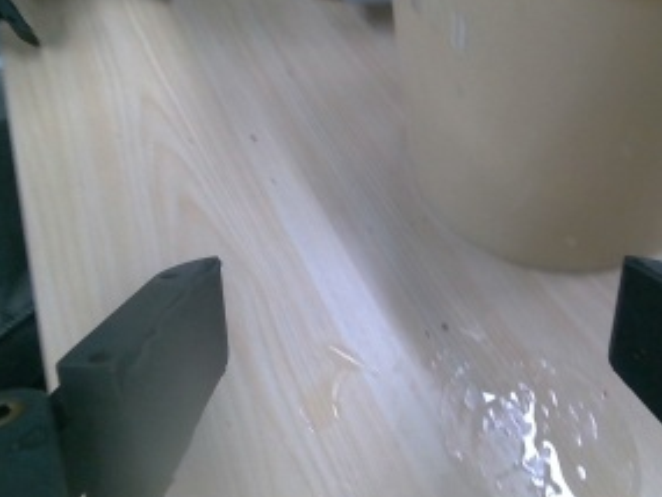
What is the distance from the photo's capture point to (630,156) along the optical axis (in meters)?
0.138

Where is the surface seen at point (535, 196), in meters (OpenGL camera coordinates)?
(0.069, 0.018, -0.166)

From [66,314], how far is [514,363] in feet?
0.600

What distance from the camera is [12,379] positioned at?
36.6 cm

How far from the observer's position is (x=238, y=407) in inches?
7.41

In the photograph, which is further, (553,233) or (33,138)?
(33,138)

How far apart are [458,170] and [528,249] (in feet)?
0.140

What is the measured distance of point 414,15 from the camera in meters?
0.157

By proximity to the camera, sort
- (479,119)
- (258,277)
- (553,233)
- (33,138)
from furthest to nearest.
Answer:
(33,138) > (258,277) > (553,233) > (479,119)

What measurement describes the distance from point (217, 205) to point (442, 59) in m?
0.130

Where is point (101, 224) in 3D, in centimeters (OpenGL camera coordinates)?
(-10.7, 1.1, -24.5)

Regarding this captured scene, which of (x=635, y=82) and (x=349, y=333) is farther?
(x=349, y=333)

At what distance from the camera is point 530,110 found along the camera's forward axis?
137 millimetres

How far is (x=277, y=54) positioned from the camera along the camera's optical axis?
29.9cm

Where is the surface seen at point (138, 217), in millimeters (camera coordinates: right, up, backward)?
(-89, 15, -244)

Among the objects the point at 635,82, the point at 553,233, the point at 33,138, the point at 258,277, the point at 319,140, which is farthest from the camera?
the point at 33,138

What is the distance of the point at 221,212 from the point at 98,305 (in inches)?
2.56

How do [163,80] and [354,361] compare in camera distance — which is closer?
[354,361]

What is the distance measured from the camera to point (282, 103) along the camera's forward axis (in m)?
0.275

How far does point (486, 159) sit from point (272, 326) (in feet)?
0.341

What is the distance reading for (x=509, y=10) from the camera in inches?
4.63

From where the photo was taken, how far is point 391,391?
0.183m

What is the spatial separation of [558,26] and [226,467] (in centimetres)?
16.8
